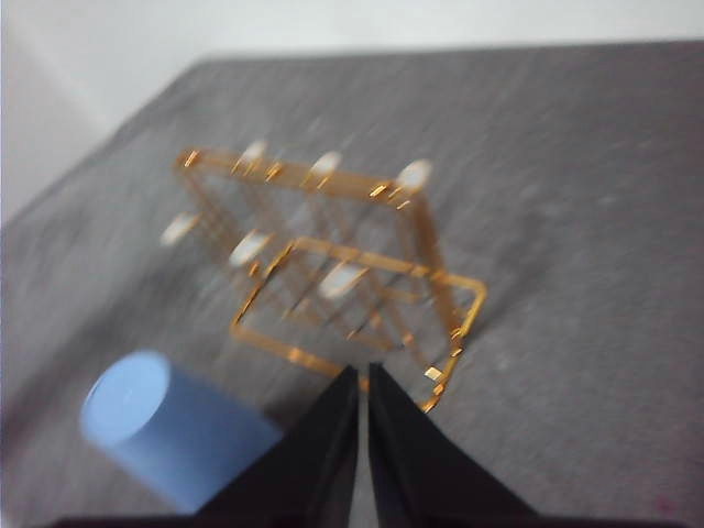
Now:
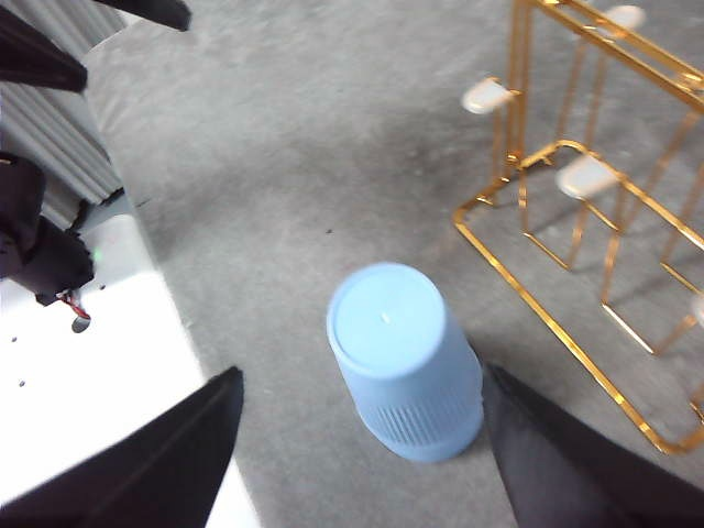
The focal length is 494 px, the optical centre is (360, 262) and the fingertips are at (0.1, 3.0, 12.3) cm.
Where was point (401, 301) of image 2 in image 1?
[135, 380]
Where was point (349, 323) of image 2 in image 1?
[100, 411]
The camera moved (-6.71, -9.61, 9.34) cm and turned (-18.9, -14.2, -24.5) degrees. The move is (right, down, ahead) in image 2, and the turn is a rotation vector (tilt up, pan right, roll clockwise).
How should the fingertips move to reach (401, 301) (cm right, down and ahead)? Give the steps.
In image 1: (135, 380)
Lens distortion: small
Corrected for the turn = (135, 380) rotated by (18.9, 14.2, 24.5) degrees = (275, 145)
Disparity in y = 145 − 301 = -156 px
Pixels from centre = 145 − 262 = -117 px
Depth = (focal length × move down − pixels from centre × move ahead) ÷ disparity = (494 × (-9.61) − (-117) × 9.34) ÷ (-156) = (-4747.34 − (-1092.78)) ÷ (-156) = -3654.56 ÷ (-156) = 23.4 cm
Right of the camera = (x − centre x) × depth ÷ focal length = (401 − 360) × 23.4 ÷ 494 = 1.9 cm
Down from the camera = (y − centre y) × depth ÷ focal length = (301 − 262) × 23.4 ÷ 494 = 1.8 cm
Offset = (right, down, depth) − fingertips = (1.9, 1.8, 23.4) − (0.1, 3.0, 12.3) = (1.8, -1.2, 11.1) cm
Between the fingers? no
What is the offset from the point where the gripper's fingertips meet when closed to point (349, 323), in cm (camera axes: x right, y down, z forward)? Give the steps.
In image 1: (100, 411)
Lens distortion: small
Corrected for the turn = (100, 411) rotated by (18.9, 14.2, 24.5) degrees = (240, 158)
Disparity in y = 158 − 323 = -165 px
Pixels from centre = 158 − 262 = -104 px
Depth = (focal length × move down − pixels from centre × move ahead) ÷ disparity = (494 × (-9.61) − (-104) × 9.34) ÷ (-165) = (-4747.34 − (-971.36)) ÷ (-165) = -3775.98 ÷ (-165) = 22.9 cm
Right of the camera = (x − centre x) × depth ÷ focal length = (349 − 360) × 22.9 ÷ 494 = -0.5 cm
Down from the camera = (y − centre y) × depth ÷ focal length = (323 − 262) × 22.9 ÷ 494 = 2.8 cm
Offset = (right, down, depth) − fingertips = (-0.5, 2.8, 22.9) − (0.1, 3.0, 12.3) = (-0.6, -0.2, 10.6) cm
Between the fingers? no
